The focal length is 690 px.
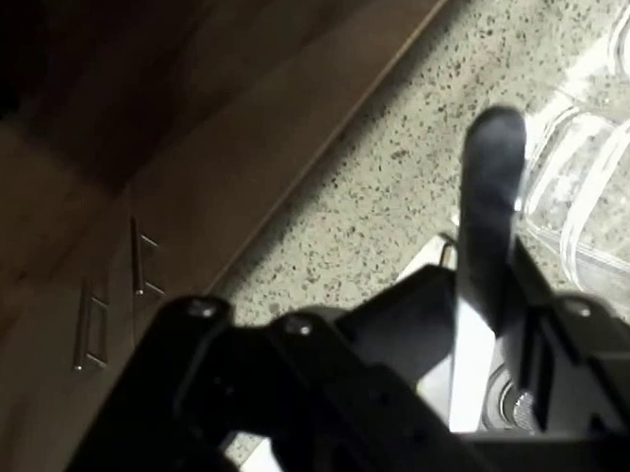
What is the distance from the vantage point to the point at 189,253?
2.019ft

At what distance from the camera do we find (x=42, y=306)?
41.08 inches

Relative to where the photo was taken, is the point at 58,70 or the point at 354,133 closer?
the point at 354,133

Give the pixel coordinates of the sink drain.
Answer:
(516, 406)

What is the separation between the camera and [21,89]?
1140 millimetres

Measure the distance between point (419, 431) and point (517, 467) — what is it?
1.5 cm

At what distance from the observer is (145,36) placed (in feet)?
3.786

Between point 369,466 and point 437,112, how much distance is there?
1.254 ft

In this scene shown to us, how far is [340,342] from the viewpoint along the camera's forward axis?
0.118m

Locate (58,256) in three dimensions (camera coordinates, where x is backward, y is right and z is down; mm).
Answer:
(-1247, -452, 36)

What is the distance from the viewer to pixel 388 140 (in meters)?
0.443

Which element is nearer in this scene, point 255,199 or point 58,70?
point 255,199

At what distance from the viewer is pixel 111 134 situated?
119.7 centimetres

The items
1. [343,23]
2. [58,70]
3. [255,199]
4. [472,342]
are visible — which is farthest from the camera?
[58,70]

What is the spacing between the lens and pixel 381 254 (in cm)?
46.9

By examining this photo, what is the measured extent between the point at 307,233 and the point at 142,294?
26.1 cm

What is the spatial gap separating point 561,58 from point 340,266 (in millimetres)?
202

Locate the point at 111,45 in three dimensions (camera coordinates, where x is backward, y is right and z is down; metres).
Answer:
(-1.148, -0.334, -0.315)
